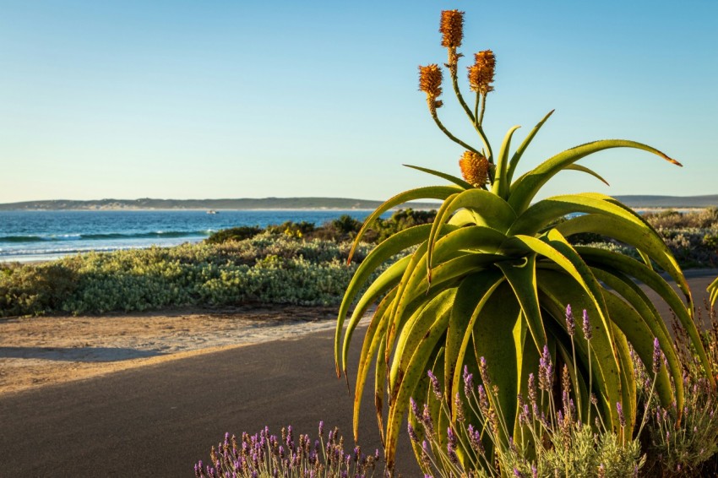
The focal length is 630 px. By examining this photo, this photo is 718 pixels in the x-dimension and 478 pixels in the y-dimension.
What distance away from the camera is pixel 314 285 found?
13.1m

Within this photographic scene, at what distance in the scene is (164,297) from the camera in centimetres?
1206

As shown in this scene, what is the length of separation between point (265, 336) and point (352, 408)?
4.03 metres

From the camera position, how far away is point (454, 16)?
260 cm

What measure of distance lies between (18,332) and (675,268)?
9.73m

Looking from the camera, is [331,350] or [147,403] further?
[331,350]

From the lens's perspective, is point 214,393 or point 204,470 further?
point 214,393

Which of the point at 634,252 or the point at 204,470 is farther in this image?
the point at 634,252

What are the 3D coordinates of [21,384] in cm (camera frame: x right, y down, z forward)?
(-334, 144, 623)

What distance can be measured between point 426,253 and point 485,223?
46cm

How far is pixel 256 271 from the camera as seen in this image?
13297 millimetres

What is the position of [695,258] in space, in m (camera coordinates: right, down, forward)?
(10.11, 0.57, 18.91)

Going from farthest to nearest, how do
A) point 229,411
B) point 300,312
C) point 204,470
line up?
point 300,312
point 229,411
point 204,470

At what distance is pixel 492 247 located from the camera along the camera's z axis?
264 centimetres

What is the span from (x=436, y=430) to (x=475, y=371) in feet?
1.23

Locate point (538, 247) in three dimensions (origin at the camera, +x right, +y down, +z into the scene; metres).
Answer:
(0.68, 0.03, 2.37)

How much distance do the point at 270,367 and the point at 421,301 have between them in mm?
3905

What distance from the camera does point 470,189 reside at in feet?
7.93

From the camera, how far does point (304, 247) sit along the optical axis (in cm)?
1739

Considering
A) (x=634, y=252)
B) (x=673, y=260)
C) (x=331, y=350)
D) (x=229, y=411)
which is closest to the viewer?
(x=673, y=260)

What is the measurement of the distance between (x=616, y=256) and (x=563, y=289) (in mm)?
382

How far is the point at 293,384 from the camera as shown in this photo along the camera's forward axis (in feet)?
18.7

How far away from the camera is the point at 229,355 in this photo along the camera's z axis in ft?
23.1
